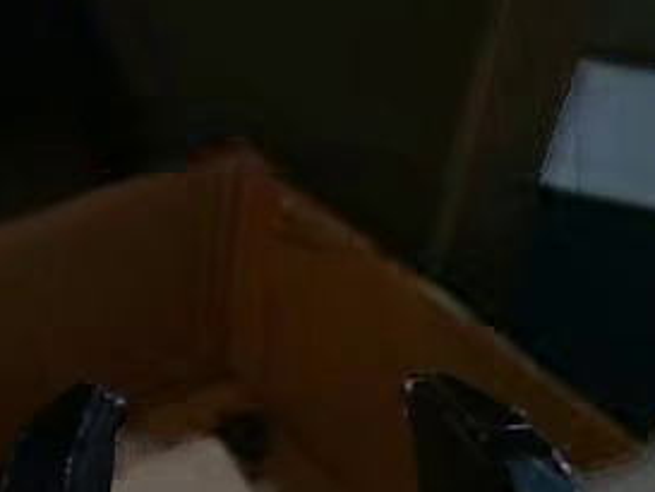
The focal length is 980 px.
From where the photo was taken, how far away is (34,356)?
51.2 cm

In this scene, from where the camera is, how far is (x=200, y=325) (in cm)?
60.5

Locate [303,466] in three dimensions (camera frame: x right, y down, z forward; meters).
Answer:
(-0.016, 0.136, 0.604)

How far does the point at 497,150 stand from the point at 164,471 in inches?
11.70

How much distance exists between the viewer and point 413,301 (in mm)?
500

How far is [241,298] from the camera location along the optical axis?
60.4 centimetres

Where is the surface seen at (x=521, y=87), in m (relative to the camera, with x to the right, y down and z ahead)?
(0.115, -0.096, 0.620)

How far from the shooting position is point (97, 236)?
1.659 ft

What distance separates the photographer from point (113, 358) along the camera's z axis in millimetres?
562

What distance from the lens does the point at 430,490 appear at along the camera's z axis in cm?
10.5

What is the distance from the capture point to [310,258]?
0.544 meters

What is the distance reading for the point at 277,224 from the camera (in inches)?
21.80

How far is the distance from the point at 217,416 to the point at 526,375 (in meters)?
0.228

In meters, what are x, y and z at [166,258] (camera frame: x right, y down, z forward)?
(-0.092, 0.007, 0.552)
